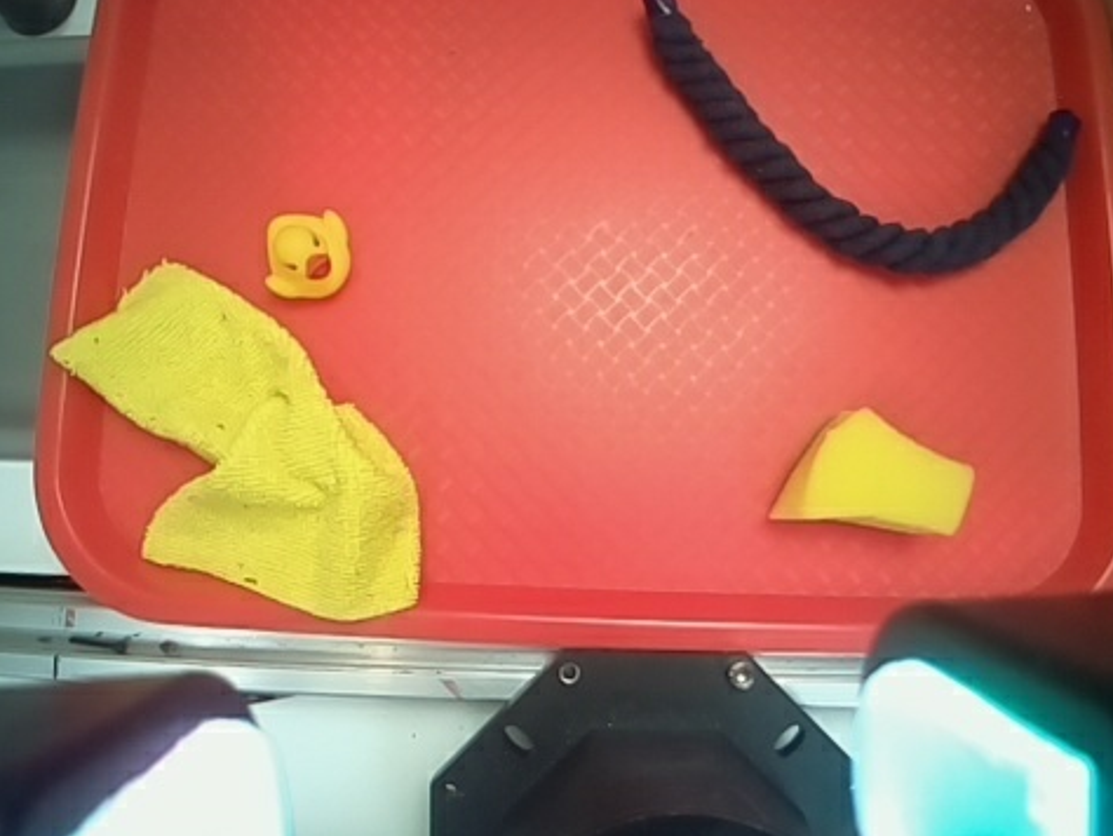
The yellow sponge wedge @ 874,477: how long (centimetres)? Round it. Use a full sentence.

The real-world length of the yellow sponge wedge @ 874,477 comes to approximately 6 cm.

Could a parallel gripper set to 2.3 cm close around the yellow sponge wedge @ 874,477? (yes/no)

No.

Depth estimate for the red tray @ 569,618, please. (Unit: centimetres) Round it. Use a full sentence.

The red tray @ 569,618 sits 27 cm from the camera.

Can I get the width of the small rubber duck @ 308,254 (centimetres)? Round it. Use a full sentence.

Width-wise, the small rubber duck @ 308,254 comes in at 3 cm.

From the yellow cloth @ 264,454, how far is the yellow sponge wedge @ 874,477 (centimetres)? Round it. Use a full sentence.

The yellow cloth @ 264,454 and the yellow sponge wedge @ 874,477 sit about 21 cm from each other.

